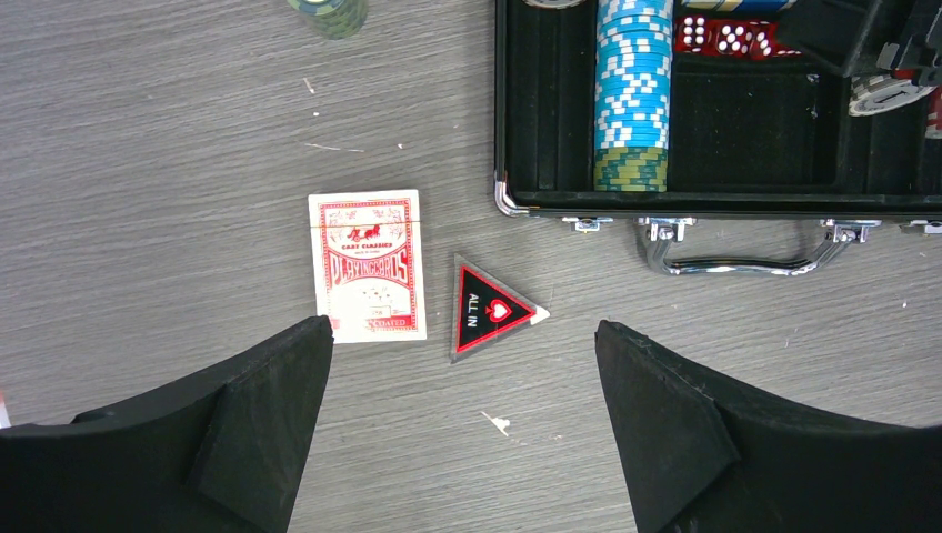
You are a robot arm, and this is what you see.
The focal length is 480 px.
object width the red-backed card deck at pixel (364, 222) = 2.5 in
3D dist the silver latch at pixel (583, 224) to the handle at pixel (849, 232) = 6.0 in
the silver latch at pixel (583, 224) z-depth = 10.5 in
